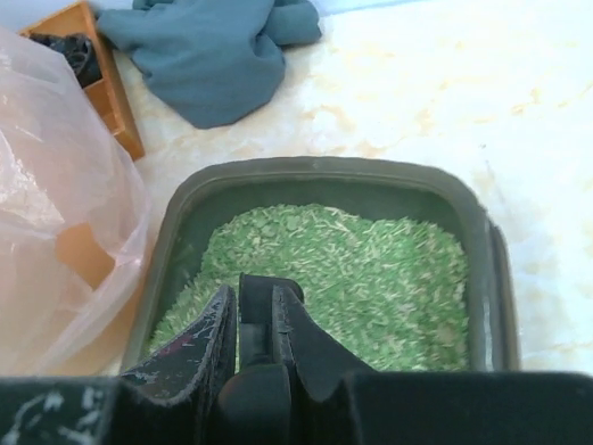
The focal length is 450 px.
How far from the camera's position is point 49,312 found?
22.6 cm

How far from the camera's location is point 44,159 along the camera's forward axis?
22.1 centimetres

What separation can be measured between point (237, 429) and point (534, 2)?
576mm

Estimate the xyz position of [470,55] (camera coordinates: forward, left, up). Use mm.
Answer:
(482, -183, 176)

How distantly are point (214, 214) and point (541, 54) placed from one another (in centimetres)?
36.7

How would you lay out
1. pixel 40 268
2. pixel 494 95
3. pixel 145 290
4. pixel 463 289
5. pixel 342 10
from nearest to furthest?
pixel 40 268 < pixel 145 290 < pixel 463 289 < pixel 494 95 < pixel 342 10

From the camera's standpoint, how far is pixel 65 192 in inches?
8.84

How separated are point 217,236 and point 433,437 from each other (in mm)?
383

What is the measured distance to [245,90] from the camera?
471 mm

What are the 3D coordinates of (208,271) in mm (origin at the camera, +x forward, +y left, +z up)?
(396, 79, -44)

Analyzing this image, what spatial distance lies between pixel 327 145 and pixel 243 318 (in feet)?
1.140

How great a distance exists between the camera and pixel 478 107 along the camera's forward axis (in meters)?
0.449

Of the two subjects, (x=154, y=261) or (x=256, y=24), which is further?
(x=256, y=24)

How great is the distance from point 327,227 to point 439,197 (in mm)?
116

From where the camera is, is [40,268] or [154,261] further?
[154,261]

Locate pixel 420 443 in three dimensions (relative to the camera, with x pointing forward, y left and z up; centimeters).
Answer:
(3.2, -0.9, -1.6)

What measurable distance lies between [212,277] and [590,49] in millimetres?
430

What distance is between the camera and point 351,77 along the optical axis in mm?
498

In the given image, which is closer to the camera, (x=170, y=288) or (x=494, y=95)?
(x=170, y=288)

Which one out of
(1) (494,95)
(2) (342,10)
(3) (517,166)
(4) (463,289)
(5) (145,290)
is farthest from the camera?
(2) (342,10)

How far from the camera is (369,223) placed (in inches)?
15.36

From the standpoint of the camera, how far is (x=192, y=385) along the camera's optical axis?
6.9 centimetres

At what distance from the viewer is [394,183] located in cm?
30.3
